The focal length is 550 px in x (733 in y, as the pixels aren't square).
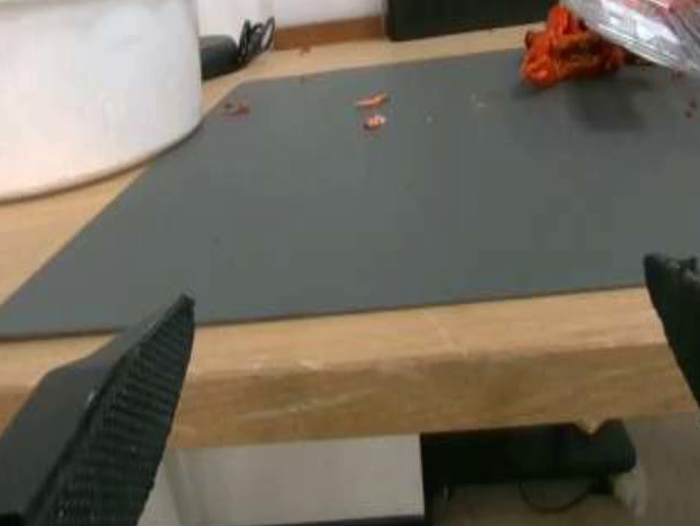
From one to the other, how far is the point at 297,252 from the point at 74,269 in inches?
4.00

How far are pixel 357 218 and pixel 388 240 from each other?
0.091ft

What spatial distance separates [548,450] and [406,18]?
77.8 centimetres

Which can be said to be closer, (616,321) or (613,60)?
(616,321)

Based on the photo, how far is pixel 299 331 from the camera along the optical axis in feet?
0.60

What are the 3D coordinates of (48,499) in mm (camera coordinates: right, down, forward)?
(-39, 23, 73)

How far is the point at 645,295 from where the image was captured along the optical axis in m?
0.17

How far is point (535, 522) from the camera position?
1077 millimetres

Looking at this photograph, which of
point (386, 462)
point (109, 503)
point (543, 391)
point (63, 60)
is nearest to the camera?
point (109, 503)

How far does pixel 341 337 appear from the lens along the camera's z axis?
0.18 m

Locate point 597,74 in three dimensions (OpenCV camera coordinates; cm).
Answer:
(18.8, -10.7, 40.6)

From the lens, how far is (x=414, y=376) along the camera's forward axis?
0.537 feet

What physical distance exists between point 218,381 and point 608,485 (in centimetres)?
112.1

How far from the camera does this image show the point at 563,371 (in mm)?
157

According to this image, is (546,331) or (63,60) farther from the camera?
(63,60)

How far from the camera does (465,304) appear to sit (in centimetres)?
18.2

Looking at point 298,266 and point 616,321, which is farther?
point 298,266

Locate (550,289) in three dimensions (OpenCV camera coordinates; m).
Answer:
(0.067, 0.007, 0.181)

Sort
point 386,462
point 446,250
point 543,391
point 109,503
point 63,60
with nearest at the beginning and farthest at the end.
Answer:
point 109,503 → point 543,391 → point 446,250 → point 63,60 → point 386,462

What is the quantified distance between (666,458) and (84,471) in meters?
1.33

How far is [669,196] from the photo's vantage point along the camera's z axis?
0.731ft

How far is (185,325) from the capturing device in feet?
0.39

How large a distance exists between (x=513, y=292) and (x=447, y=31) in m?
0.53
